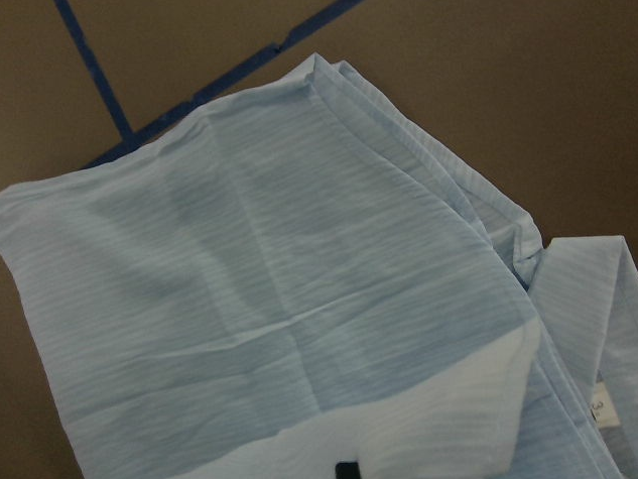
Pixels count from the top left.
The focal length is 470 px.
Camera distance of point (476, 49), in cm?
about 28.3cm

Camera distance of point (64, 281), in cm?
about 34.7cm

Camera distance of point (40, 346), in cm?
about 35.2cm

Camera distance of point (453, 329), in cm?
about 28.6cm

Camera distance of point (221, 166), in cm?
about 31.7cm

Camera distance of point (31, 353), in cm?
about 35.4cm

